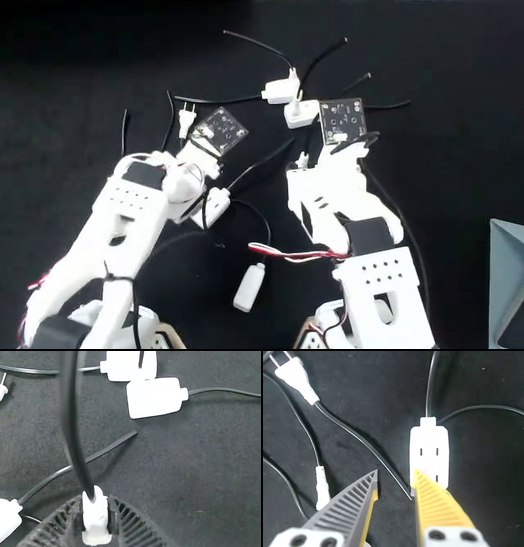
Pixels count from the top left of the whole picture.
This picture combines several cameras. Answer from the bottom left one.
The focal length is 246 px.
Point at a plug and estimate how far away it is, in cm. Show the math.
Pixel: (94, 517)
Endpoints: (83, 516), (107, 514)
Size in the image = √((107 − 83)² + (516 − 514)²) = 24 px
Physical size ≈ 1.2 cm
Depth = focal length × physical size ÷ size in the image = 246 × 1.2 ÷ 24 = 12.3 cm
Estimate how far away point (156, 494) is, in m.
0.215
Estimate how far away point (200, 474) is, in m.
0.217
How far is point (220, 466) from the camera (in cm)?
21.8
